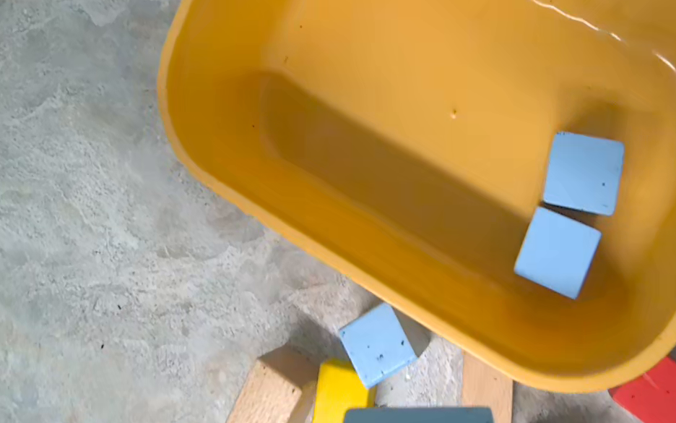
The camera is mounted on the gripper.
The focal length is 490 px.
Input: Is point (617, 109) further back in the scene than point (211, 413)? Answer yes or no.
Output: No
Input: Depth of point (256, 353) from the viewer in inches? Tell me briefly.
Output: The image puts point (256, 353) at a depth of 11.5 in.
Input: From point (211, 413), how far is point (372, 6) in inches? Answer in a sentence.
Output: In the real scene, point (211, 413) and point (372, 6) are separated by 9.3 in, point to point.
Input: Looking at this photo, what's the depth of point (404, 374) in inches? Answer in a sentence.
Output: From the viewpoint of this photo, point (404, 374) is 10.2 in away.
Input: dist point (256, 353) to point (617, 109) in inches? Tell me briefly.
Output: The distance from point (256, 353) to point (617, 109) is 9.0 in.
